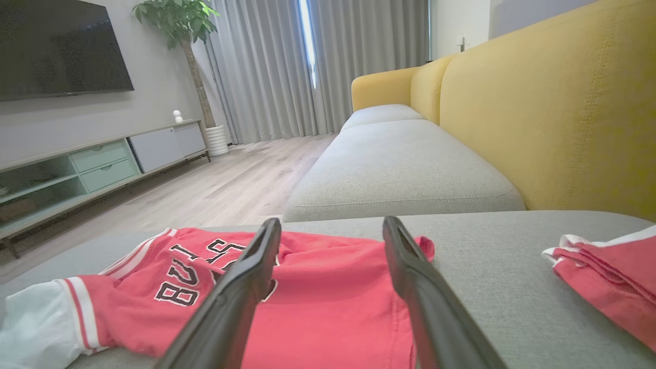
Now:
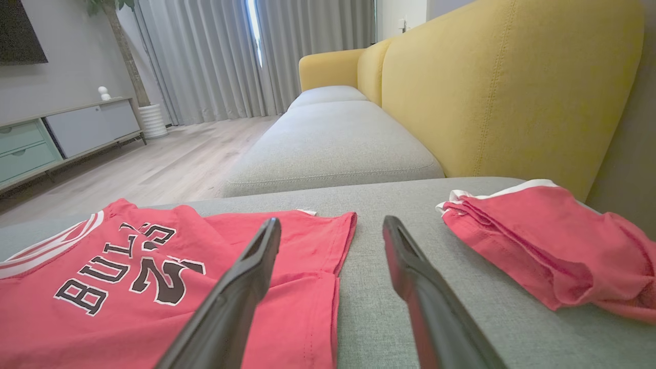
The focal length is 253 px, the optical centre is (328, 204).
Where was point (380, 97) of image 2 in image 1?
[438, 115]
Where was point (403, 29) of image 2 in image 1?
[461, 46]
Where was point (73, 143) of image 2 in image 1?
[150, 160]
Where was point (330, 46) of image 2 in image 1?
[382, 66]
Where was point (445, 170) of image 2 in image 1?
[525, 199]
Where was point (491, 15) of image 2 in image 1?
[584, 32]
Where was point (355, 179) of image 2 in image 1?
[422, 206]
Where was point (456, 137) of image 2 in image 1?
[541, 162]
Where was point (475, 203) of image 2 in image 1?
[597, 254]
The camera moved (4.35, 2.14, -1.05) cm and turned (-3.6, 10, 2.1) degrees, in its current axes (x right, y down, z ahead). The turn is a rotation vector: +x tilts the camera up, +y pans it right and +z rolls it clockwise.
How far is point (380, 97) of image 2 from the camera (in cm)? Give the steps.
Match in image 1: (438, 115)
Lens distortion: small
Without the rotation = (438, 115) rotated by (3.6, -10, -2.1) degrees = (387, 99)
Shift in x = 387 - 380 = 7 px, too small to triangulate
Depth ≈ 153.1 cm
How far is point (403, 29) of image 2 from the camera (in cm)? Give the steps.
Match in image 1: (461, 46)
Lens distortion: small
Without the rotation = (461, 46) rotated by (3.6, -10, -2.1) degrees = (407, 31)
Shift in x = 407 - 403 = 4 px, too small to triangulate
Depth ≈ 196.5 cm
